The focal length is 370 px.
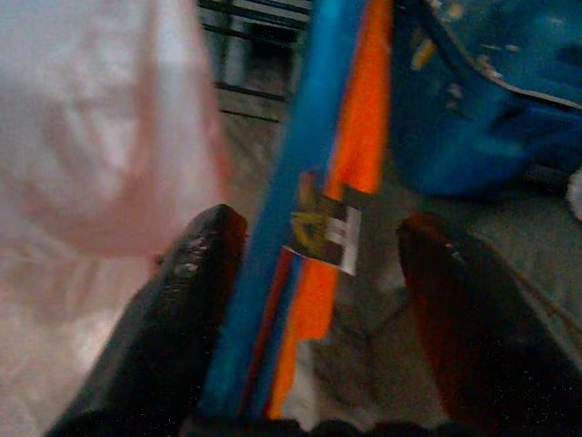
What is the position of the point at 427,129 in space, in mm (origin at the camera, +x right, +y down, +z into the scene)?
(192, -118, 513)

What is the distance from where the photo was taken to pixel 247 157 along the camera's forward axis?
107.3cm

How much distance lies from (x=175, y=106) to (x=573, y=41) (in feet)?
1.25

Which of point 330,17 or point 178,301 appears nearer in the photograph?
point 178,301

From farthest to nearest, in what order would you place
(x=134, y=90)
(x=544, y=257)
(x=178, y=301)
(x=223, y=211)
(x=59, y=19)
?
(x=544, y=257)
(x=134, y=90)
(x=59, y=19)
(x=223, y=211)
(x=178, y=301)

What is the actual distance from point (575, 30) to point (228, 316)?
44.5cm

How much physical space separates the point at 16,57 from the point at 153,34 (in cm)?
8.3

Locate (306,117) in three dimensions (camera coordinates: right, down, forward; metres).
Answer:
(0.004, -0.023, 0.088)

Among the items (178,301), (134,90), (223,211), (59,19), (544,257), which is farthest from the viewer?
(544,257)

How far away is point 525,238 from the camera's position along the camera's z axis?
0.41 meters

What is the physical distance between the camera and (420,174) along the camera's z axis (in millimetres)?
535

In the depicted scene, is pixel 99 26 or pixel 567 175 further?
pixel 567 175

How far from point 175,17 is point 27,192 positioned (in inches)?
6.03

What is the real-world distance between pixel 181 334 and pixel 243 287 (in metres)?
0.01

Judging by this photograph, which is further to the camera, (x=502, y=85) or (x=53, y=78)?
(x=502, y=85)

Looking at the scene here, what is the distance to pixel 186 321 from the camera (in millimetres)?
61

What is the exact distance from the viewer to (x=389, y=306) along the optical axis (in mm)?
622

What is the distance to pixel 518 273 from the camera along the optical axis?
398 millimetres

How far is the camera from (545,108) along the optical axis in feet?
1.32

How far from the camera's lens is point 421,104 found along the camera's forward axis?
0.53 metres

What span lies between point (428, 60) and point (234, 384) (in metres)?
0.55

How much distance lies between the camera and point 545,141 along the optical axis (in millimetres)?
438

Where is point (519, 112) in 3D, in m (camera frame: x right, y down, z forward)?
(0.258, -0.115, 0.411)
